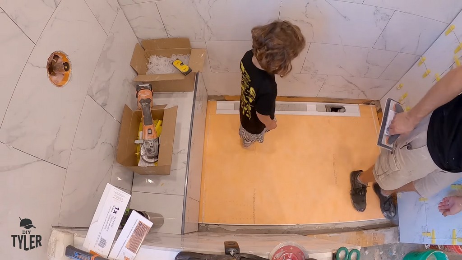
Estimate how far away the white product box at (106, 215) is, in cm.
88.8
